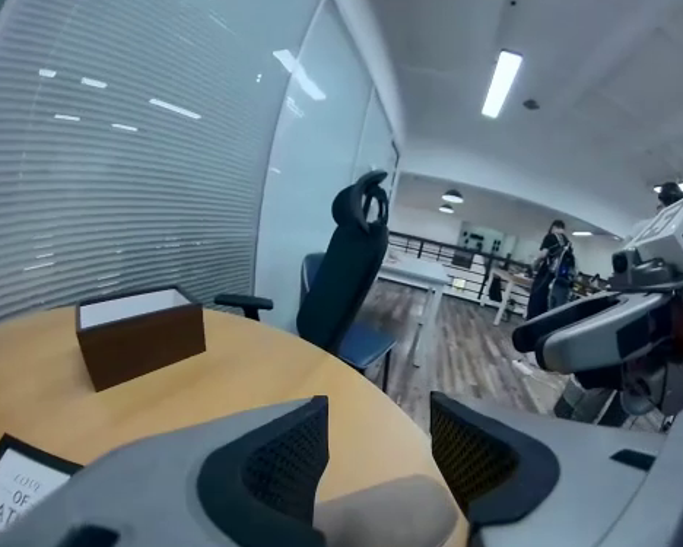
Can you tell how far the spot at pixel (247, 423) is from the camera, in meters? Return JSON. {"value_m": 0.065}
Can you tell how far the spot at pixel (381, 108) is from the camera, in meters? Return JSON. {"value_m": 2.136}
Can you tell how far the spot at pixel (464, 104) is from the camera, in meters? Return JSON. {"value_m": 2.487}
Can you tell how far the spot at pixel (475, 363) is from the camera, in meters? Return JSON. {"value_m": 1.646}
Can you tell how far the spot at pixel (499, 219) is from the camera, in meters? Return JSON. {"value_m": 3.672}
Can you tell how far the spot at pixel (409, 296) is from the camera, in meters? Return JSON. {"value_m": 3.362}
